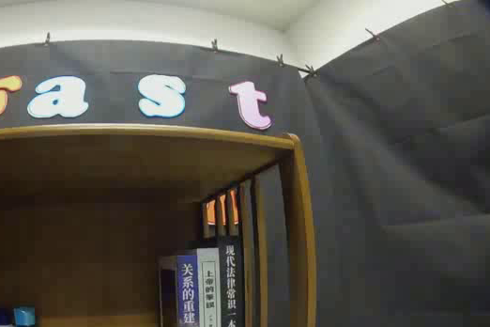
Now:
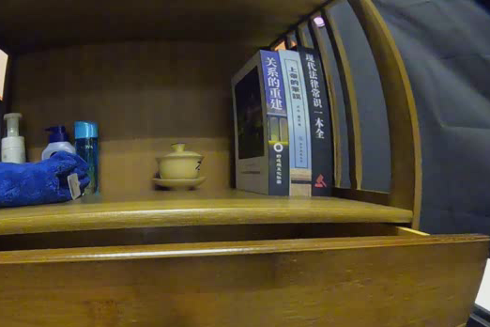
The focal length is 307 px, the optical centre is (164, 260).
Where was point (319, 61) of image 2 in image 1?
[239, 249]
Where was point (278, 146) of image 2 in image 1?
out of view
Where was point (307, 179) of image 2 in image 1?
out of view
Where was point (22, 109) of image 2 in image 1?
out of view
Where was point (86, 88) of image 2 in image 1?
[23, 259]
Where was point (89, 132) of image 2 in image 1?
[28, 319]
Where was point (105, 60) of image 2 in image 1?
[40, 227]
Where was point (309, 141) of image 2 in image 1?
out of view
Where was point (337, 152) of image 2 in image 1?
out of view
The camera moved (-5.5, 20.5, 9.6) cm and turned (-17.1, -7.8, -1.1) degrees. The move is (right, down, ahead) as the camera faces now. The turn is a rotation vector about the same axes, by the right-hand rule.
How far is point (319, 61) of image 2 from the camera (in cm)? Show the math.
Same point in image 1: (239, 249)
Lens distortion: too large to triangulate
Depth by eye ≈ 32.6 cm
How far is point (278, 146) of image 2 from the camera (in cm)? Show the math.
Same point in image 1: out of view, so can't triangulate
Depth by eye ≈ 36.6 cm
